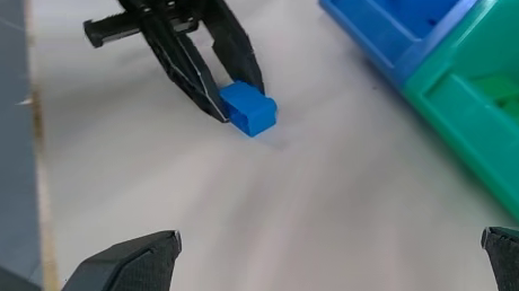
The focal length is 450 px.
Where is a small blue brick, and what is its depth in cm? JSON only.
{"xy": [253, 112], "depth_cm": 25.4}
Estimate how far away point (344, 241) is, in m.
0.215
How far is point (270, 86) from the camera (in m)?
0.298
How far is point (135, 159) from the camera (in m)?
0.245
